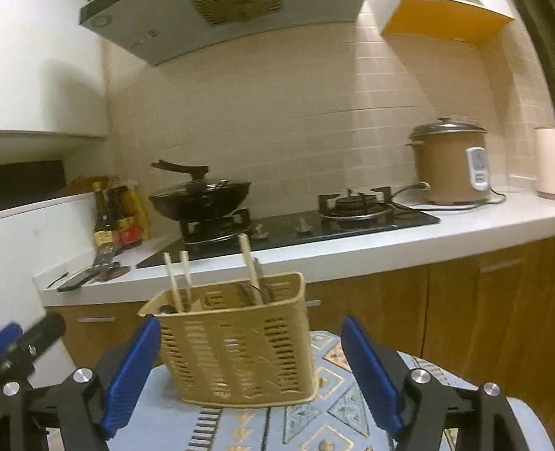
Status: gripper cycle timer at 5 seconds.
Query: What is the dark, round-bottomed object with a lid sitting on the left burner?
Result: A wok
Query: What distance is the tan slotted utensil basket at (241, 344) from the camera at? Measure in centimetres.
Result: 26.0
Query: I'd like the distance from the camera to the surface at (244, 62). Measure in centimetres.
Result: 95.5
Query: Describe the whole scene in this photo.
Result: This is a kitchen with a white countertop, wooden cabinets and a tiled wall, with a wok on a black gas stove and a brown electric cooker to the right. In front, a tan basket holding utensils stands on a patterned blue surface. Black and blue gripper fingers reach in from the bottom corners.
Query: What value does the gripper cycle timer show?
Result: The gripper cycle timer shows 5 seconds.
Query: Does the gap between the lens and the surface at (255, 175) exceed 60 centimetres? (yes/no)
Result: yes
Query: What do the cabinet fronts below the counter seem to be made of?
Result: Brown wood or wood-look panels
